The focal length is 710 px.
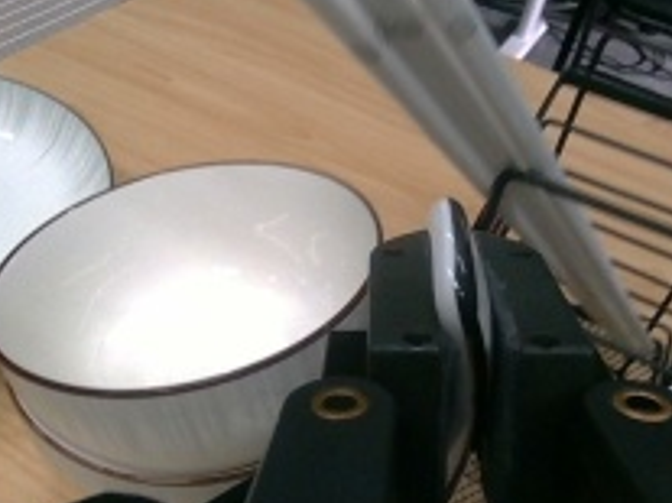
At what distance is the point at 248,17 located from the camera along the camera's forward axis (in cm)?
51.2

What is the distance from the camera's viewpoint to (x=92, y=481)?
0.651 feet

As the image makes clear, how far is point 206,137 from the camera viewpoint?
1.329 feet

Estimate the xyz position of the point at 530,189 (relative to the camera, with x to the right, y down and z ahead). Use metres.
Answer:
(0.047, -0.015, 0.169)

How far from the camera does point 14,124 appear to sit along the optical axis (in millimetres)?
348

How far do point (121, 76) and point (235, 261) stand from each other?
0.24 metres

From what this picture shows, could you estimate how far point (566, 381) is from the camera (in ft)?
0.24

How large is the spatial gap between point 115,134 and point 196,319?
19.3 cm

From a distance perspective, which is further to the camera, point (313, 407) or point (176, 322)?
point (176, 322)

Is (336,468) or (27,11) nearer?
(336,468)

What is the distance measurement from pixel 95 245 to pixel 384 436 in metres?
0.20

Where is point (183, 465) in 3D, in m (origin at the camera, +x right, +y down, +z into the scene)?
(-0.038, 0.054, 0.181)

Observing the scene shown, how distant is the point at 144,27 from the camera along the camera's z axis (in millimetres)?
484

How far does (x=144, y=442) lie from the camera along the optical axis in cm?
17.4

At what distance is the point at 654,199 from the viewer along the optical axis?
0.42m

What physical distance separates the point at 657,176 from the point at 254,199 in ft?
0.97

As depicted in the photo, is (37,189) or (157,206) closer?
(157,206)

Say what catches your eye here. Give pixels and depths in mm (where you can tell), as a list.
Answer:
- thin white utensil (456,277)
- white bowl (183,300): 247 mm
